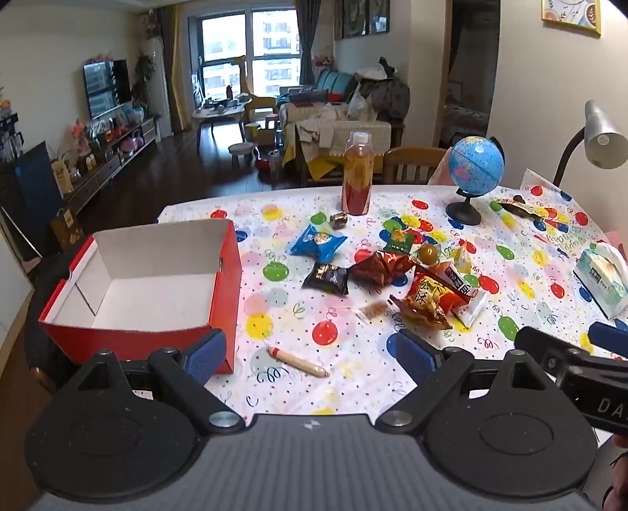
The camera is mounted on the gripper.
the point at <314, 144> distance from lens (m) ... 1.98
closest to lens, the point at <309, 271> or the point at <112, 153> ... point at <309, 271>
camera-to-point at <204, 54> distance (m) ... 3.78
